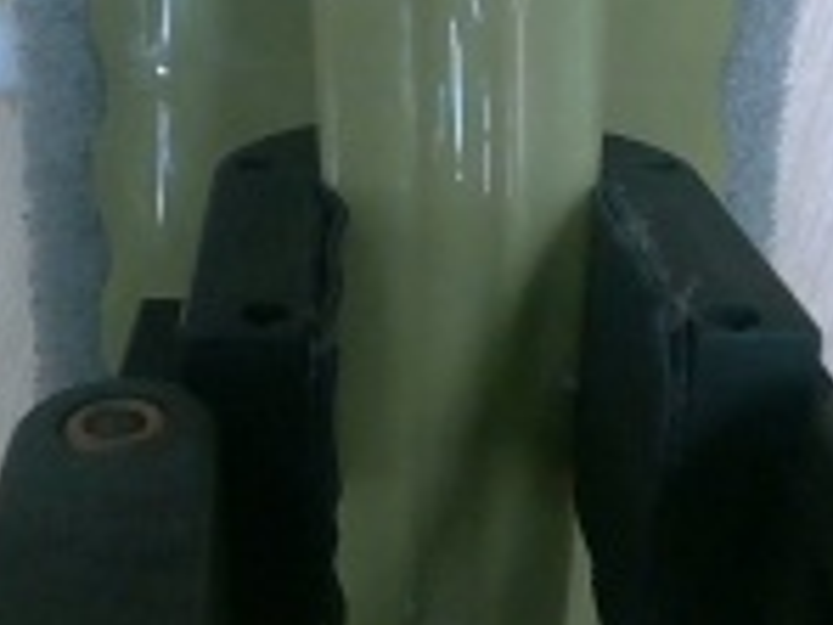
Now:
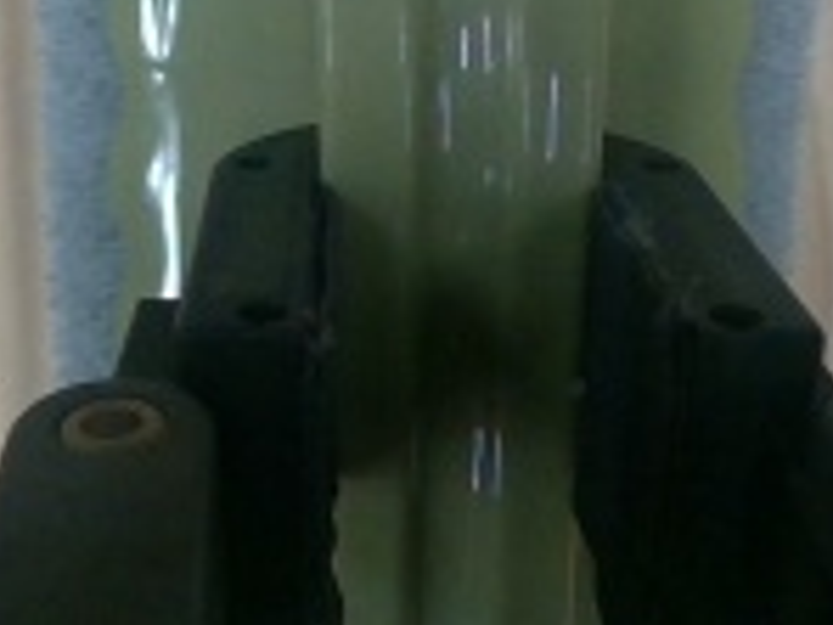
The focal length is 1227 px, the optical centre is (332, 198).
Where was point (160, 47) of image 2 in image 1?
moved
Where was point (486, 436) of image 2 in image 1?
moved
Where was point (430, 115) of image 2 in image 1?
moved
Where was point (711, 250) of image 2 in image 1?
on the gripper
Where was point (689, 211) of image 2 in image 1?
on the gripper
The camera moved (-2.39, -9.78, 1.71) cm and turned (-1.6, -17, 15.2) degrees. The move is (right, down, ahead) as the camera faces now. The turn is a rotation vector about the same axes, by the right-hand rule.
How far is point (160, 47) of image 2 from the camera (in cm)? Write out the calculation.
In image 1: it moved, so can't triangulate
Depth by eye ~ 11.3 cm
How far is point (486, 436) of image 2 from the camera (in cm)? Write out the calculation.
In image 1: it moved, so can't triangulate
Depth by eye ~ 9.4 cm
